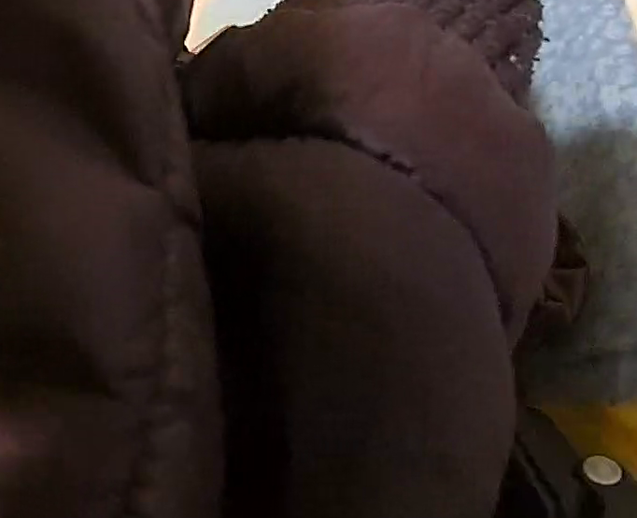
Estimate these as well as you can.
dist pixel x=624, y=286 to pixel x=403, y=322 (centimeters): 8.3
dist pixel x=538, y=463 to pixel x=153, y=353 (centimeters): 6.4
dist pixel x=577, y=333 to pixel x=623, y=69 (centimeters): 7.4
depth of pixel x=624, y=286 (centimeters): 12.5
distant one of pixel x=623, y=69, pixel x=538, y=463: pixel x=623, y=69
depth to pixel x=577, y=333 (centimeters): 13.0
